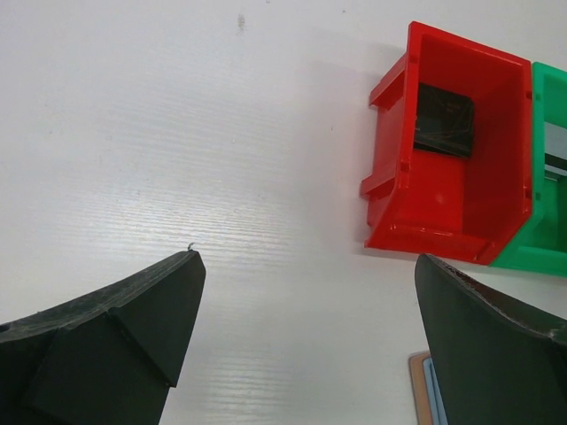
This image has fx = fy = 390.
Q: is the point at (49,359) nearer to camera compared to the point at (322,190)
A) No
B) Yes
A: B
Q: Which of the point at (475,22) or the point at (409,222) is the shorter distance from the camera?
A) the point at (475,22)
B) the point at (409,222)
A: B
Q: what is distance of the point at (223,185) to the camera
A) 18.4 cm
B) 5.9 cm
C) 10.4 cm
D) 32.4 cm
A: D
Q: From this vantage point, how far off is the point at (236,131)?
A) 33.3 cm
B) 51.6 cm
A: A
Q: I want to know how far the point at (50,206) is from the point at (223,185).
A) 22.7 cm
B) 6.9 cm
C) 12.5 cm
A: C
